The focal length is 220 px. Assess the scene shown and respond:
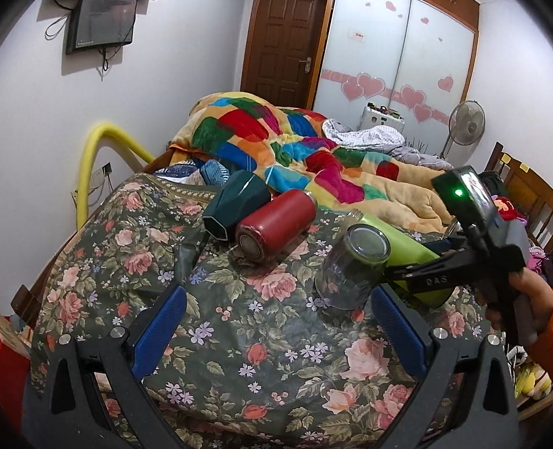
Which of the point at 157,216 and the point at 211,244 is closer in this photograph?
the point at 211,244

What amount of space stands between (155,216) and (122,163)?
3.415ft

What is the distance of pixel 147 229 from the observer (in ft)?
1.136

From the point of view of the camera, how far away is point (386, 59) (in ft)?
4.634

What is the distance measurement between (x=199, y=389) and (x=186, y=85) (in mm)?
1962

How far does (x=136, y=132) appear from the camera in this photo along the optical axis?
1.103m

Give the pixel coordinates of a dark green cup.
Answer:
(235, 203)

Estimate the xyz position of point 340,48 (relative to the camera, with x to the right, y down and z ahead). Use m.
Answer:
(0.577, -1.587, 1.468)

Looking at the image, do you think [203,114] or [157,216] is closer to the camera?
[157,216]

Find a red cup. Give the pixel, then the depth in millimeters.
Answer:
(279, 225), 261 millimeters

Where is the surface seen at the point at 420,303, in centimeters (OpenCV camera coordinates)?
(19.9, 11.0, 24.5)

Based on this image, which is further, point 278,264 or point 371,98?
point 371,98

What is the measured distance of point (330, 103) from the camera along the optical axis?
1.825 meters

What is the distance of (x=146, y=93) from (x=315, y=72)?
1.412 m

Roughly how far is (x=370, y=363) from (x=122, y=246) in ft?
1.290

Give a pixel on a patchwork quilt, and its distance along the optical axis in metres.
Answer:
(297,146), 0.798 metres

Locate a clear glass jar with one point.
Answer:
(350, 268)

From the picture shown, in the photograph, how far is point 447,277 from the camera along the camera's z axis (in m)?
0.146

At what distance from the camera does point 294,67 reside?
6.963 feet

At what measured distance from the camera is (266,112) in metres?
0.795

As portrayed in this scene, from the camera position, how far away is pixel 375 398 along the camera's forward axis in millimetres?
157
